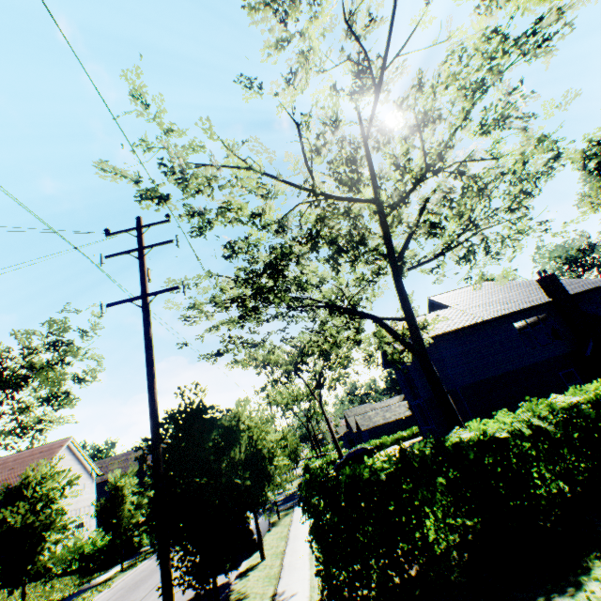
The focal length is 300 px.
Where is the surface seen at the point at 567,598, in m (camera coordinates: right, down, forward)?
(4.72, 5.27, 5.31)

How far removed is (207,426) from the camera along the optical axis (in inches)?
353

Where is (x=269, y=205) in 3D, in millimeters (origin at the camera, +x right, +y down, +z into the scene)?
(-1028, -3209, 10117)

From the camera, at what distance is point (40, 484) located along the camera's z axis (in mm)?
15852

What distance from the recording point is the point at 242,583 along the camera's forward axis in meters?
11.8

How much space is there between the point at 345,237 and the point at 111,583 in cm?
2410

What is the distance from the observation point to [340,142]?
7898 mm

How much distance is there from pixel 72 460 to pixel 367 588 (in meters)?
42.5

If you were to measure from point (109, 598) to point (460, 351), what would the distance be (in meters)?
24.1

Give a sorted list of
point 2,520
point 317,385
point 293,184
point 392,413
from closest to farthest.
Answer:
point 293,184
point 2,520
point 317,385
point 392,413

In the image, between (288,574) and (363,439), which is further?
(363,439)

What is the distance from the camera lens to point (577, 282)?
22359mm

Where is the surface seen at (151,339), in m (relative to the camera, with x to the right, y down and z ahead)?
(-4.02, 1.05, 8.11)

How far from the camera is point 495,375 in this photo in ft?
61.7

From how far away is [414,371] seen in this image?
19688 mm

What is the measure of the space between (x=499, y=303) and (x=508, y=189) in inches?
559

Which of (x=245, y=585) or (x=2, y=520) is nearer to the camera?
(x=245, y=585)

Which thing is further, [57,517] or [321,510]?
[57,517]

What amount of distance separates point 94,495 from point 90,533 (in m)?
4.07

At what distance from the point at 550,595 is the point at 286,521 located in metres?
17.5

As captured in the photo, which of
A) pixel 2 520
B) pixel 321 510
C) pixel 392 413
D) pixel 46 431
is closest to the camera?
pixel 321 510

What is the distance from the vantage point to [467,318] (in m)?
20.9

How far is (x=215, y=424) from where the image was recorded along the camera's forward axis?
895 cm
